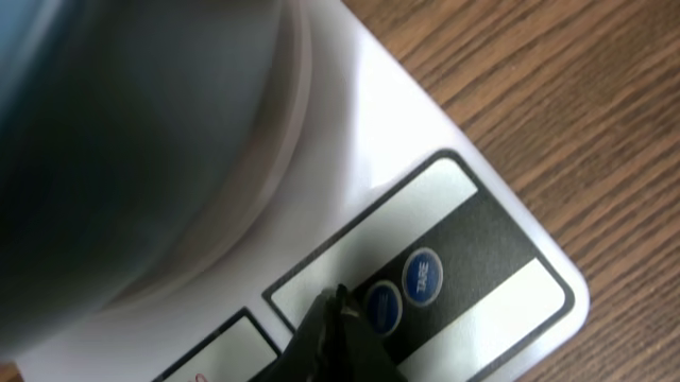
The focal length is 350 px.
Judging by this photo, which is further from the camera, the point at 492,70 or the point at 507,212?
the point at 492,70

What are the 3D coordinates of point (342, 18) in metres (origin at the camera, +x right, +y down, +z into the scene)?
(0.001, -0.052, 0.103)

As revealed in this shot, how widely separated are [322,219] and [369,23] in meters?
0.08

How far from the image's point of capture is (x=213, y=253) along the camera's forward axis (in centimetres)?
10.0

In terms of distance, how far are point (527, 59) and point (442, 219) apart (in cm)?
6.6

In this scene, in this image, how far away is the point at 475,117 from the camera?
0.12m

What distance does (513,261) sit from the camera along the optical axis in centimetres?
9.3

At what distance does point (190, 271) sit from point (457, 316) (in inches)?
3.04

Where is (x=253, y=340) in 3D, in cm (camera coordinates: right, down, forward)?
(-2.5, 4.3, 9.9)

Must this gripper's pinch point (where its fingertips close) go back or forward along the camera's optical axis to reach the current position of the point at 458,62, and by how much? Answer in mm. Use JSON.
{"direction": "forward", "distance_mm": 24}

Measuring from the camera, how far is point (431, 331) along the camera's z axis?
0.10 meters

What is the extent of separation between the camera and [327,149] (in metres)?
0.10

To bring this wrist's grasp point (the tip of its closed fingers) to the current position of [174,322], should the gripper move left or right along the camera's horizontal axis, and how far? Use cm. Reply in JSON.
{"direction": "left", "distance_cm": 4.8}

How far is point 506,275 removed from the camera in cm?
9.3

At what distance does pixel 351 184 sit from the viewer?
9.8 centimetres

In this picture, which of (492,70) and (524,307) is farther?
(492,70)

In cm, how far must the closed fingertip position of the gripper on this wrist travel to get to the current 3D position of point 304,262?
1.7

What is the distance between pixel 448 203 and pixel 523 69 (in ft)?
0.19

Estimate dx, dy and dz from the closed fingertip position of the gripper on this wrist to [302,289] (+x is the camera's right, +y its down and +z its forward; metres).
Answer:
(-0.010, -0.006, 0.003)

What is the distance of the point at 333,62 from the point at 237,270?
2.65 inches

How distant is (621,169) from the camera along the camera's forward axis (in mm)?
108

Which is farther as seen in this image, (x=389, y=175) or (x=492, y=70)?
(x=492, y=70)

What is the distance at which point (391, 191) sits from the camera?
0.10 meters

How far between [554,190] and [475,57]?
0.05 m

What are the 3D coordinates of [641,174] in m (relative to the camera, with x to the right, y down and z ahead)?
(0.094, -0.005, 0.107)
